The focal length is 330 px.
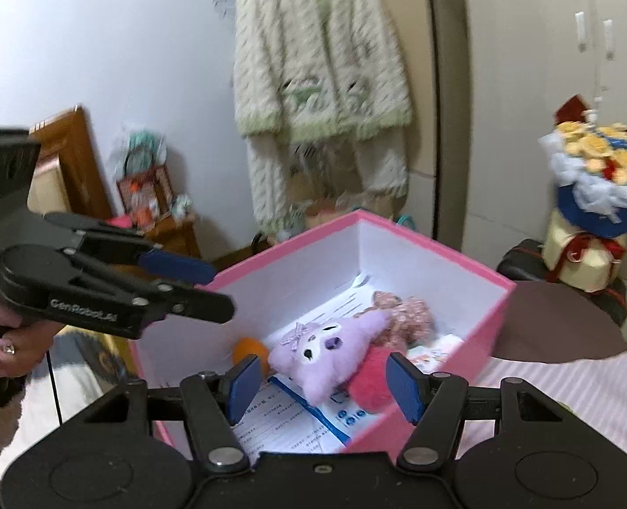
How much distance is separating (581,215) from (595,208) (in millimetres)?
51

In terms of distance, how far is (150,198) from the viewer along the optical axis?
112.9cm

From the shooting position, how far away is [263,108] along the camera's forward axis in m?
0.829

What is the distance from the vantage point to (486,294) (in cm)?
27.5

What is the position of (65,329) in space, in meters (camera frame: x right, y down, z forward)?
(-0.752, 0.204, 0.774)

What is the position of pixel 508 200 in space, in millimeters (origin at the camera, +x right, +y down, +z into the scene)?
(548, -166, 813)

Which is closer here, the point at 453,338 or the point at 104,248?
the point at 104,248

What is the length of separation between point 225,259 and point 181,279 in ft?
4.968

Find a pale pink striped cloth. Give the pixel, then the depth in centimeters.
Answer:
[593, 408], 22.1 centimeters

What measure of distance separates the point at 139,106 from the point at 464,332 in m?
1.423

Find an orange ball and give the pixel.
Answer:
(250, 350)

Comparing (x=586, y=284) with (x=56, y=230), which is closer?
(x=56, y=230)

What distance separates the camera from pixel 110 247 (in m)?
0.195

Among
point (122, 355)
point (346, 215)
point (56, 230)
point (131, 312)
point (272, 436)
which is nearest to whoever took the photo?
point (131, 312)

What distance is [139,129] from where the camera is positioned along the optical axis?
1.165 m

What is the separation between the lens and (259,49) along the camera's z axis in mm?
765

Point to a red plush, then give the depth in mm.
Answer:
(369, 383), 252 mm

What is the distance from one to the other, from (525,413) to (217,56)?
61.35 inches

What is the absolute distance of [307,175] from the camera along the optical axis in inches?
60.51

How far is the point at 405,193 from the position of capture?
4.108 ft
